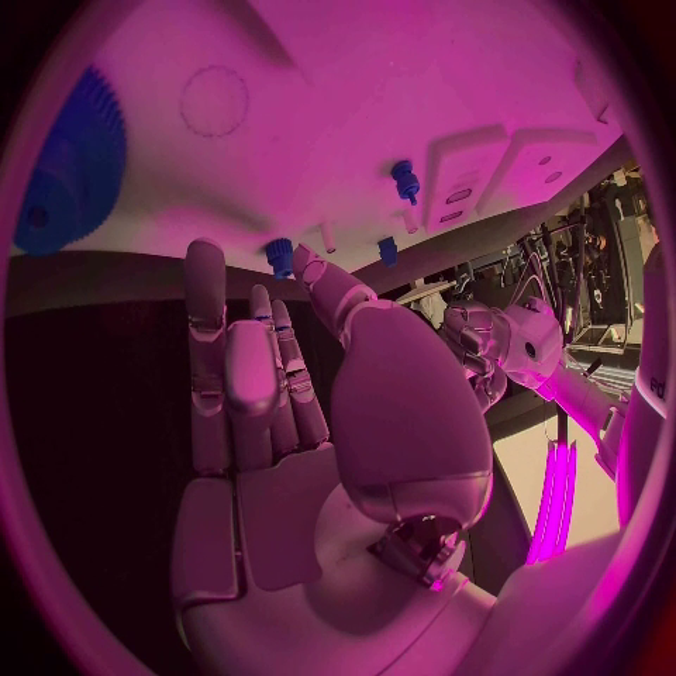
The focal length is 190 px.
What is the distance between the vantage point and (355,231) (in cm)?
16.0

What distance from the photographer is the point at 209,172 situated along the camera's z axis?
0.059 meters

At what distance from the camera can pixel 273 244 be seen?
13.0 cm

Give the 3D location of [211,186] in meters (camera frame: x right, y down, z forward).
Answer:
(-0.055, -0.055, 0.066)

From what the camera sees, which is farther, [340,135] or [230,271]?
[230,271]

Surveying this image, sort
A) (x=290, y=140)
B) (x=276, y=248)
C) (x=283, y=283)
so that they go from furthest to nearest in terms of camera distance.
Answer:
(x=283, y=283)
(x=276, y=248)
(x=290, y=140)

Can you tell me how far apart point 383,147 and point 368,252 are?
143 mm

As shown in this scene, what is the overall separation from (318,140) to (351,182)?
0.037m

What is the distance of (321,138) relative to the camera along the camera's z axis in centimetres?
6.5

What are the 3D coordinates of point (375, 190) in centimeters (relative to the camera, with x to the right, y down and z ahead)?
(2.8, -7.8, 11.0)

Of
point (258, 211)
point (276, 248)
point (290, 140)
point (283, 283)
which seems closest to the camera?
point (290, 140)

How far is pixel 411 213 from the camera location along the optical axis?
0.144m

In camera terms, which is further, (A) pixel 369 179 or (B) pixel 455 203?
(B) pixel 455 203

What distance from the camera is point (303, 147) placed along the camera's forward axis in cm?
6.6

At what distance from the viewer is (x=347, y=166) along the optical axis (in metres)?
0.085

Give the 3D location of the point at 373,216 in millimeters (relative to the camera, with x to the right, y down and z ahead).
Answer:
(34, -79, 141)

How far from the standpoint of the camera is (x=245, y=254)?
133mm

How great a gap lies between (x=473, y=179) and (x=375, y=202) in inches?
3.09

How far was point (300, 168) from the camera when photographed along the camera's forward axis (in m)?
0.078

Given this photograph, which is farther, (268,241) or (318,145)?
(268,241)

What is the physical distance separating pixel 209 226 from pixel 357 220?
0.352 ft

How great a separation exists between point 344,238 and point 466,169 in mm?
111

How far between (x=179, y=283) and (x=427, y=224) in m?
0.237
